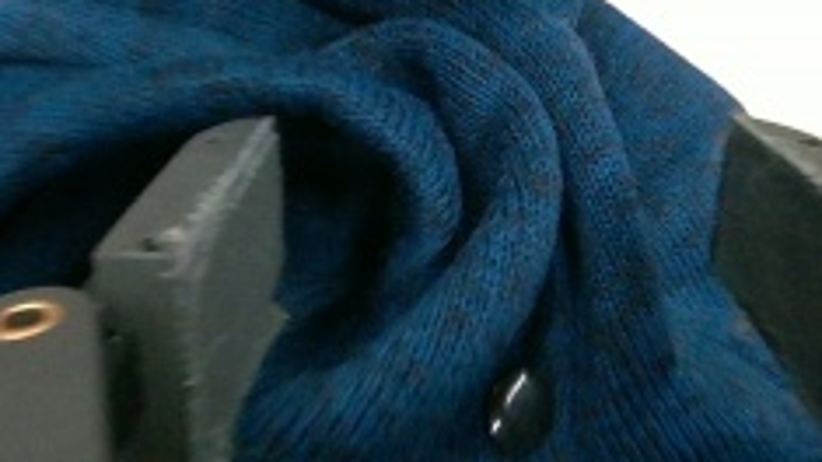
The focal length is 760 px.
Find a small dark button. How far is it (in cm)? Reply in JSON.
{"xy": [515, 404], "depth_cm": 11.4}
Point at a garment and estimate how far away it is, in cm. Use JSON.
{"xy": [393, 54], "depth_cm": 12.0}
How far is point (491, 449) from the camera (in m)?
0.114
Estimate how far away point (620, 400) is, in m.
0.119
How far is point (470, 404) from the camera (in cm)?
11.3
